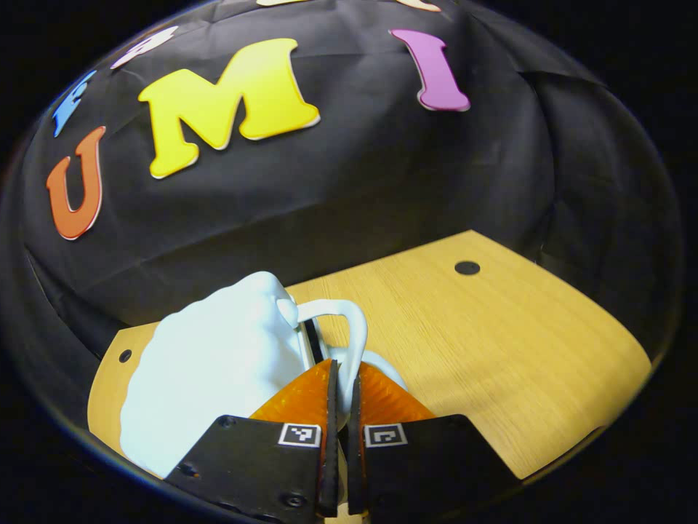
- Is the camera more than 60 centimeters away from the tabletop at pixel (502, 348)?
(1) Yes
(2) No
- 2
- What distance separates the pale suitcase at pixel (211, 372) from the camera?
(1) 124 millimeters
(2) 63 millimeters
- 1
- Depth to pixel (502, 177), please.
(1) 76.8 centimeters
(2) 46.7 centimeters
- 2
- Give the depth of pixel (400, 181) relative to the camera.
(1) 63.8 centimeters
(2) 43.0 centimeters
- 2
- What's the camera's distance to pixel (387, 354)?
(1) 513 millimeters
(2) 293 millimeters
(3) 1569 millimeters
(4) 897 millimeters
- 2
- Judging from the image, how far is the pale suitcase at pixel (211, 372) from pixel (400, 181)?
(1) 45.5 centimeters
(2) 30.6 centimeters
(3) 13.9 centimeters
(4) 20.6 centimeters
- 1
